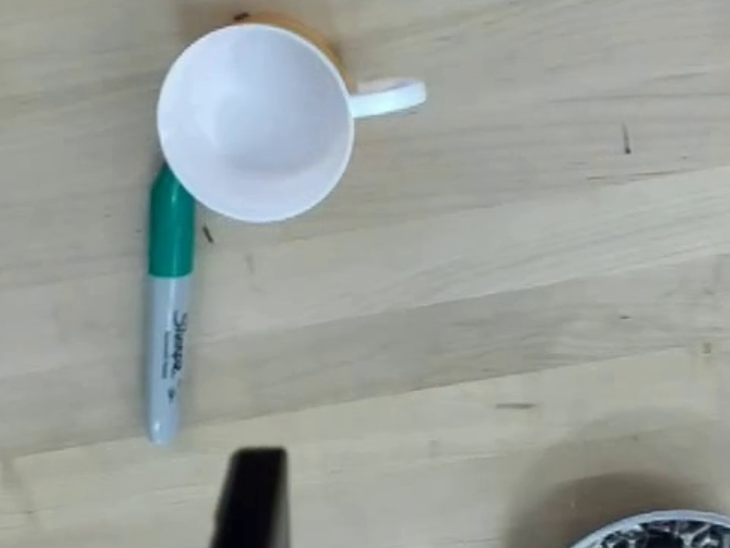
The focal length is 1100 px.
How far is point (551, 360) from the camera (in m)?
0.534
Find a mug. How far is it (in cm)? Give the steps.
Position in the image: (259, 108)
Edge pixels: (187, 188), (330, 50)
Size in pixels = √((330 − 187)² + (188 − 50)²) = 199 px
Actual size ≈ 7.7 cm
Depth = focal length × actual size ÷ size in pixels = 1100 × 7.7 ÷ 199 = 42.6 cm
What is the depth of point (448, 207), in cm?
50.5
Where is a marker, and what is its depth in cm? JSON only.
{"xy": [166, 343], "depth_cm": 50.6}
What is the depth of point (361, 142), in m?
0.494
